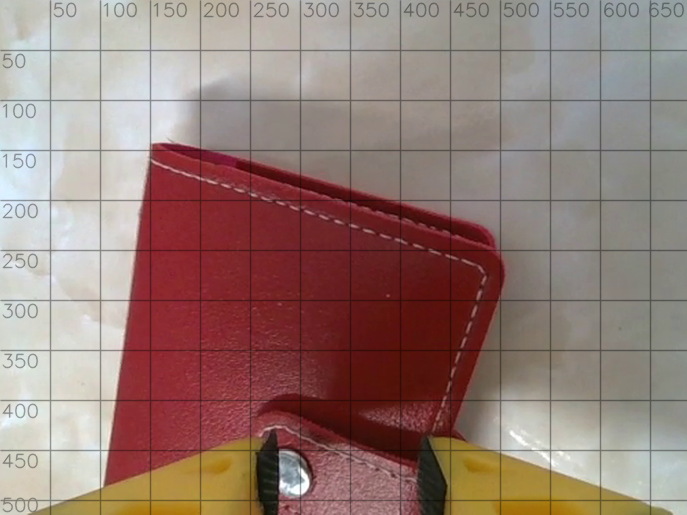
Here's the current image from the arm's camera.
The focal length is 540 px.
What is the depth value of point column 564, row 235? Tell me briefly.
Depth: 9.7 cm.
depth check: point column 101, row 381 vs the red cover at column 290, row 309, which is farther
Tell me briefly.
Point column 101, row 381 is deeper.
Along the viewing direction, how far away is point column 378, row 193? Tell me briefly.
11.0 cm or so.
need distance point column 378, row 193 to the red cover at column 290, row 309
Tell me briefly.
It comes to 3.0 cm.
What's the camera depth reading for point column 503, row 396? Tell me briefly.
It's about 10.6 cm away.
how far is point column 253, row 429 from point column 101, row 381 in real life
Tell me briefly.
Straight line: 6.6 cm.
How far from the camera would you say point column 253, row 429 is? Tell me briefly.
Its depth is about 10.7 cm.
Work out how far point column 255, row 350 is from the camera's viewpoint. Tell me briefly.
10.5 cm.
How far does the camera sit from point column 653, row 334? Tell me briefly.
Estimated at 9.4 cm.
